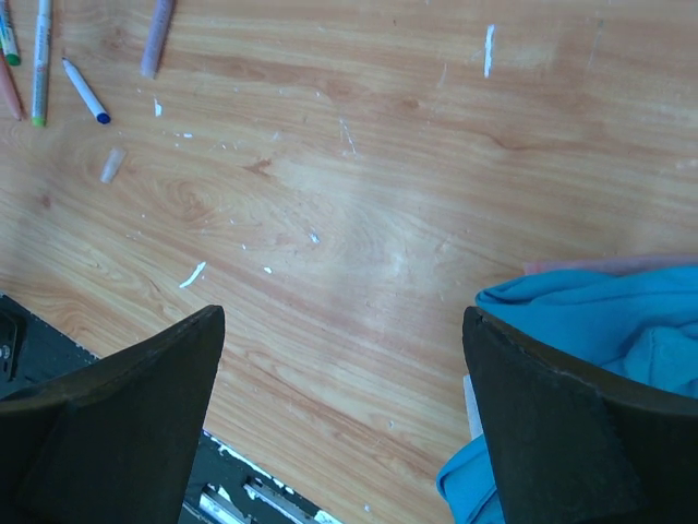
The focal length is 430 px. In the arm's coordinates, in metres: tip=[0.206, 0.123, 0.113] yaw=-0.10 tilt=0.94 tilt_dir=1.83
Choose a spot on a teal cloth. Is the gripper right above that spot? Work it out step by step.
Teal cloth: at (589, 317)
Spot straight below the gripper: (415, 292)
Error right in the image ≈ 0.085 m
Error up in the image ≈ -0.004 m
Image right, in the arm's axes = (cos(yaw), sin(yaw)) = (cos(-0.10), sin(-0.10)) = (0.995, -0.100)
Image up, in the arm's axes = (-sin(yaw), cos(yaw)) = (0.100, 0.995)
Move = error right × image right + error up × image up = 0.085 × (0.995, -0.100) + (-0.004) × (0.100, 0.995) = (0.084, -0.012) m
Target = tip + move = (0.206, 0.123) + (0.084, -0.012) = (0.290, 0.111) m
Distance to move = √(0.084² + (-0.012)²) = 0.085 m
Lined up (within 0.02 m)? 0.085 ≥ 0.02, so no
